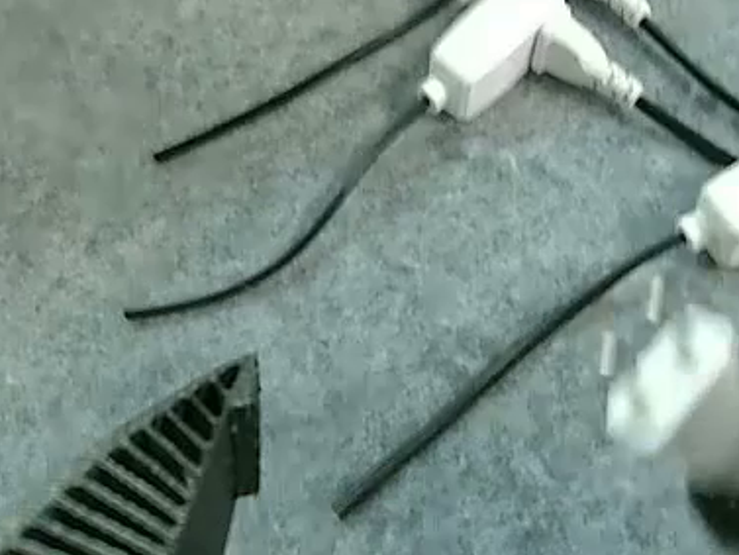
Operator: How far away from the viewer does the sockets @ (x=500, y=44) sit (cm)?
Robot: Roughly 28.9cm from the viewpoint.
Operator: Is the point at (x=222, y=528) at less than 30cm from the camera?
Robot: Yes
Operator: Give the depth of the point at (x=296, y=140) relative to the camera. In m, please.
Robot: Somewhere near 0.313m.
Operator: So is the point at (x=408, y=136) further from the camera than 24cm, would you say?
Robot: Yes
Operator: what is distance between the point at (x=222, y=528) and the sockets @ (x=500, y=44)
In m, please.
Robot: 0.213m
